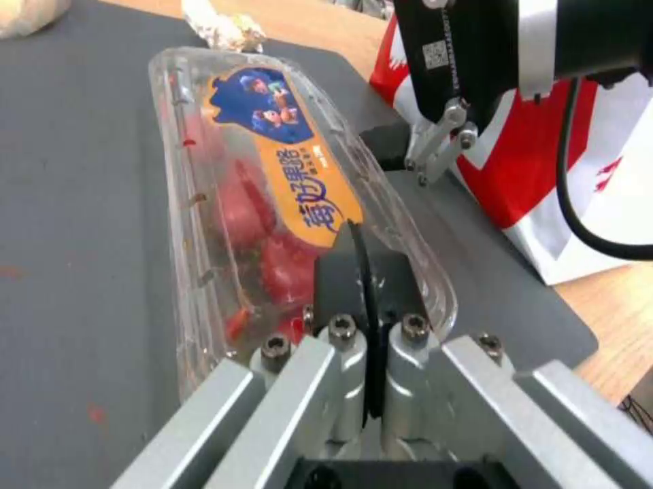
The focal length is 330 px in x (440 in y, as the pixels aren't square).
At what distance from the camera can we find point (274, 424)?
0.07 m

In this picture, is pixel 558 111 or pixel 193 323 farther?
pixel 558 111

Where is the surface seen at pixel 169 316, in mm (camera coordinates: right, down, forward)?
(-67, 23, 143)

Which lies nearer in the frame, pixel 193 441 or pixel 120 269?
pixel 193 441

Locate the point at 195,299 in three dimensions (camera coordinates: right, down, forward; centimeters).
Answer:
(-5.9, 1.8, 15.0)

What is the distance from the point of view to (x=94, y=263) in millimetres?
145

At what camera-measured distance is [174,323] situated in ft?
0.47

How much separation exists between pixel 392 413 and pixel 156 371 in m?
0.09

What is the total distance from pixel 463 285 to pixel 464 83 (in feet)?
0.35

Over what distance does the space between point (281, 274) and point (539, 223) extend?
0.21 meters

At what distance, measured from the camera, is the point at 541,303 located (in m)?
0.24

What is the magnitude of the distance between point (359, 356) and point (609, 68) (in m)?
0.12

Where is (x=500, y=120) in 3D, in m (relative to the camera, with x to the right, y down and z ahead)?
(0.140, -0.076, 0.262)

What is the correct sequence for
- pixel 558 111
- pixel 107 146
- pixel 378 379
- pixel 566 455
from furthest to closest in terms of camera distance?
1. pixel 558 111
2. pixel 107 146
3. pixel 378 379
4. pixel 566 455

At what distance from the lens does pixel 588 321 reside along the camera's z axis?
24.5 centimetres

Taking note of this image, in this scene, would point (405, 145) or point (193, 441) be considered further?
point (405, 145)

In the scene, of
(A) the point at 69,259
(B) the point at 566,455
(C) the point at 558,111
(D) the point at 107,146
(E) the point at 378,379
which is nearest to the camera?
(B) the point at 566,455

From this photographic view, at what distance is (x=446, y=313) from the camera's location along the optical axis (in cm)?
19.9

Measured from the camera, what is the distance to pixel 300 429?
0.232ft

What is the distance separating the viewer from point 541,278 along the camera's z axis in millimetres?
260

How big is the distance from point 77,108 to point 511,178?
1.017 feet

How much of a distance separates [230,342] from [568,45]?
0.15 metres

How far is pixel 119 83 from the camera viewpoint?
23.7cm
